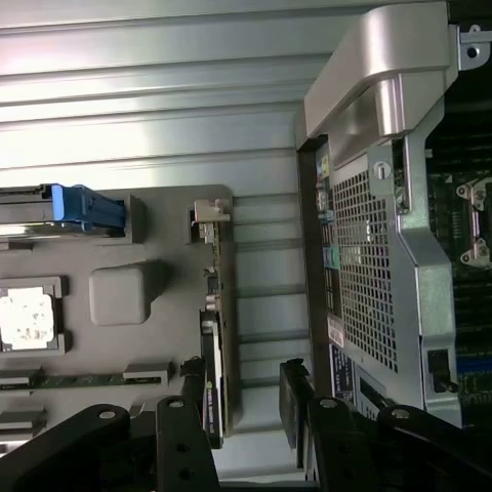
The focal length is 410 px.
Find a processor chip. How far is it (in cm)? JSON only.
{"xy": [28, 328], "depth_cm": 32.6}
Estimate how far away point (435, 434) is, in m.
0.092
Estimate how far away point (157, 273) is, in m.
0.314
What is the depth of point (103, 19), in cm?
34.3
